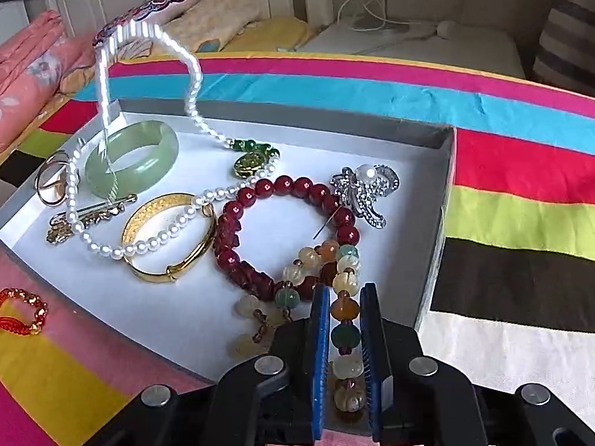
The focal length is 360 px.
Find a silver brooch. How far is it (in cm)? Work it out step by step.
Pixel: (360, 187)
Edges: (331, 180), (380, 196)
Apparent span = √((380 - 331)² + (196 - 180)²) = 52 px
Real span ≈ 2.9 cm
Depth = focal length × real span / apparent span = 360 × 2.9 / 52 = 20.1 cm
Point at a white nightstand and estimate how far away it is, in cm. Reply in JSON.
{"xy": [486, 49], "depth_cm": 74.7}
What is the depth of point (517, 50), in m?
0.769
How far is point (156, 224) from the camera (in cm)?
19.8
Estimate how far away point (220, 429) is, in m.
0.055
